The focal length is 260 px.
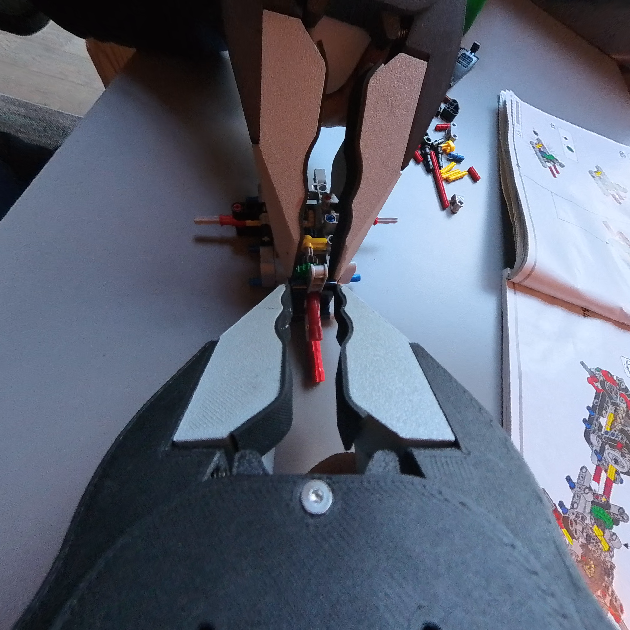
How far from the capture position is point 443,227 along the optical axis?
8.67 inches

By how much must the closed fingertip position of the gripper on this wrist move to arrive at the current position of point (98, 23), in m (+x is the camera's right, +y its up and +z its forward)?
(-0.169, 0.214, 0.055)

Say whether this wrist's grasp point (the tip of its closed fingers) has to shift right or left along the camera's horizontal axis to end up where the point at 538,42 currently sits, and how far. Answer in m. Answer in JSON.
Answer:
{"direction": "right", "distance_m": 0.326}

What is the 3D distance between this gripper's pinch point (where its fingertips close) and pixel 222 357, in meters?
0.077

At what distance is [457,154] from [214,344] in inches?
11.05

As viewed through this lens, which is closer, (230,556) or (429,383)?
(230,556)

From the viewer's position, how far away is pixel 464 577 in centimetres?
4.1

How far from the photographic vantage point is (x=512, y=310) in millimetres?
197

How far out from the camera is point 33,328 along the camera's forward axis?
0.452 feet

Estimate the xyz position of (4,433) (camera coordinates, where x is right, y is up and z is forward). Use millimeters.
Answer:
(-142, -54, 121)

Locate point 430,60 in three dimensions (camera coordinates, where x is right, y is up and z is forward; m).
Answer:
(0.048, 0.106, 0.110)

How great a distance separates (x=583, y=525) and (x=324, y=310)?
0.193 metres

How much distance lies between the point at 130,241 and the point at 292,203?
0.371 feet

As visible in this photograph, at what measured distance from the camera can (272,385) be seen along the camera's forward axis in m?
0.078

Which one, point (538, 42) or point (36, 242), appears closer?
point (36, 242)

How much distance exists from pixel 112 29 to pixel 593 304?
1.423 feet

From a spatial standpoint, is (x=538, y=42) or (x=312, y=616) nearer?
(x=312, y=616)

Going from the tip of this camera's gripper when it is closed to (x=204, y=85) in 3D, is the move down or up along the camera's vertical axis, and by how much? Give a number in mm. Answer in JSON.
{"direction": "up", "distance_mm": 182}

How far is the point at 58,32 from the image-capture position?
45.86 inches

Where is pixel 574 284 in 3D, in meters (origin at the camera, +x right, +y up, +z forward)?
(0.196, 0.023, 0.200)

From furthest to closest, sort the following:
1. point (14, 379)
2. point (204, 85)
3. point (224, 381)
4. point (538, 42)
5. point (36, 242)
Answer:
point (538, 42)
point (204, 85)
point (36, 242)
point (14, 379)
point (224, 381)

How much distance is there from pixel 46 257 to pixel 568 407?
33.8 cm

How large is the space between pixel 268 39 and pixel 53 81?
5.459 ft

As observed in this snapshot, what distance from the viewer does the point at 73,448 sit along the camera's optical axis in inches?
4.87

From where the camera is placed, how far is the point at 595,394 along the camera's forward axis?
0.184 metres

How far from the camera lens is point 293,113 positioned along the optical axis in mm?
108

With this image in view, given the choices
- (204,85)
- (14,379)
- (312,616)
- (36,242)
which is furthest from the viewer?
(204,85)
